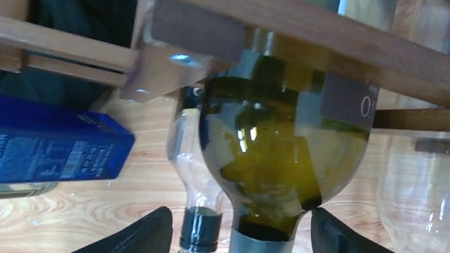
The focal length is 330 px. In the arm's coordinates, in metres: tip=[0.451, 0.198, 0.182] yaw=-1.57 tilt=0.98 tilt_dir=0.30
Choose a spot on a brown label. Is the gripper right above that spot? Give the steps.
Brown label: pixel (350, 96)
Where the gripper would land: (240, 215)
Gap right in the picture ~ 0.051 m
Gap up in the picture ~ 0.045 m
Picture right, in the arm's axes = (cos(yaw), sin(yaw)) = (cos(-1.57), sin(-1.57)) = (0.001, -1.000)
Picture up, in the arm's axes = (-sin(yaw), cos(yaw)) = (1.000, 0.001)
Move = gap right * picture right + gap up * picture up = 0.051 * (0.001, -1.000) + 0.045 * (1.000, 0.001) = (0.045, -0.051) m
Goal = tip + move = (0.451, 0.198) + (0.045, -0.051) = (0.496, 0.147) m
Distance to move = sqrt(0.045**2 + (-0.051)**2) = 0.068 m
Lined up (within 0.02 m)? 0.068 >= 0.02, so no
